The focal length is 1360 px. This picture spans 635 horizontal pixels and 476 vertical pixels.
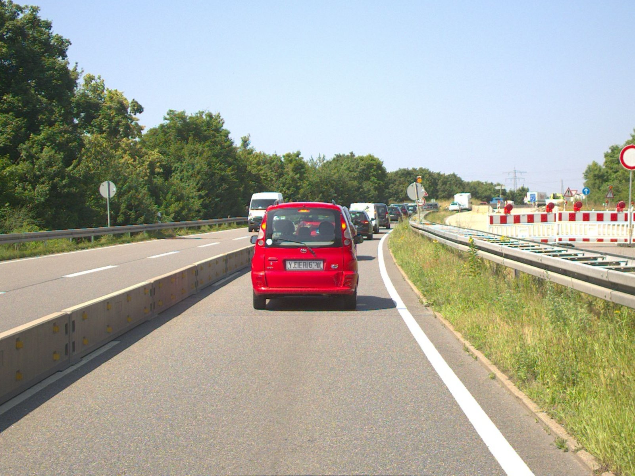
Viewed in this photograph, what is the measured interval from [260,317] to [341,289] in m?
1.51

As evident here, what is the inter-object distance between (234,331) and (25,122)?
1917 inches

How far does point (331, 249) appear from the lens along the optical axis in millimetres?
20208

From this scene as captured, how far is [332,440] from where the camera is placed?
911cm

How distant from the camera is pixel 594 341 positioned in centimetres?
1211

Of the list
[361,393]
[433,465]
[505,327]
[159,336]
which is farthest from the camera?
[159,336]

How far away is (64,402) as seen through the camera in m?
10.9

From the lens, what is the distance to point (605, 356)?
1174cm

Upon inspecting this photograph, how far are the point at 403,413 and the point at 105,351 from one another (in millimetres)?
5159

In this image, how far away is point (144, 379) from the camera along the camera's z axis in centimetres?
1234

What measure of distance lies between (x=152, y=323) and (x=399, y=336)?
346 centimetres

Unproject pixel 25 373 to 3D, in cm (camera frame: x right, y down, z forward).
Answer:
(-236, 109, 1098)

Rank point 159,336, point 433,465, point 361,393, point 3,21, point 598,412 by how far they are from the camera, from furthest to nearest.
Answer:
point 3,21, point 159,336, point 361,393, point 598,412, point 433,465

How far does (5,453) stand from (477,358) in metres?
6.73

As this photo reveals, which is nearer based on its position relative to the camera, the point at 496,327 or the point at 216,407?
the point at 216,407

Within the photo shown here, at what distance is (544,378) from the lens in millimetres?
11221

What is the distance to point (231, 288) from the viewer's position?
26.2 meters

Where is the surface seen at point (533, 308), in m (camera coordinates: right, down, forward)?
(2.38, 0.77, 14.96)

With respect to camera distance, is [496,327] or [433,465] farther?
[496,327]

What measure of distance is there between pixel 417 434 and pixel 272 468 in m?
1.45

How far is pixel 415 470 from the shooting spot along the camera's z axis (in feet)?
26.4

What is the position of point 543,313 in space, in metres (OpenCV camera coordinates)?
(2.47, 0.82, 14.85)

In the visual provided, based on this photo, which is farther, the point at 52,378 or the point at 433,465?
the point at 52,378
